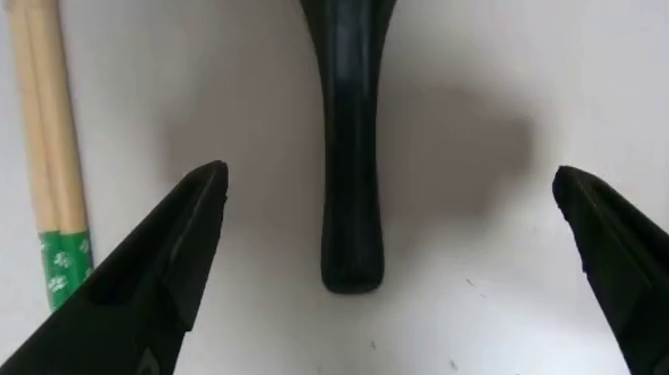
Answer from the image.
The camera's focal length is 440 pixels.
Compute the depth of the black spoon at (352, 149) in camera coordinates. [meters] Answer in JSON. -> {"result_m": 0.141}
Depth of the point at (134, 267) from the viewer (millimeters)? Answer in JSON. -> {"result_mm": 87}
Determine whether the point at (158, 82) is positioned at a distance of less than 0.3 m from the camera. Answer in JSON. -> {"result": true}
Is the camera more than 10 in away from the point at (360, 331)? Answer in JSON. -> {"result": false}
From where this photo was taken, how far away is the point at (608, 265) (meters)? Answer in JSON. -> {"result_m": 0.094}
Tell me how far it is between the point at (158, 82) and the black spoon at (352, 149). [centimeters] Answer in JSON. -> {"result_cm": 7.6}
